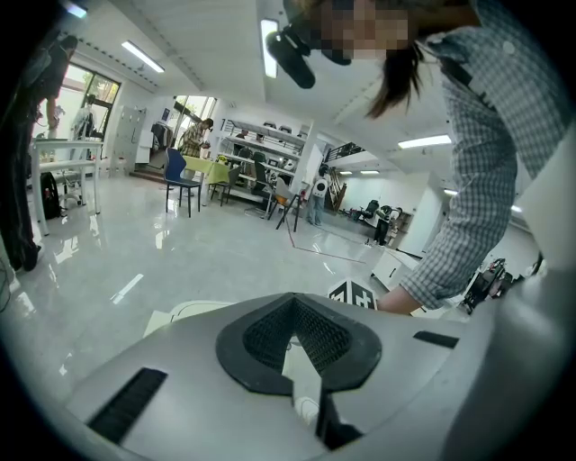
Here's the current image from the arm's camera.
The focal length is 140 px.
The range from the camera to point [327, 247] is 2.12 m.
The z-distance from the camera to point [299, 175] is 3.20 m.
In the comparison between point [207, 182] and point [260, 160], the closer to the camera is point [207, 182].
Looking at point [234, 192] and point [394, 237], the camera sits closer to point [234, 192].
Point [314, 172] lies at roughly 5.44 m from the camera.
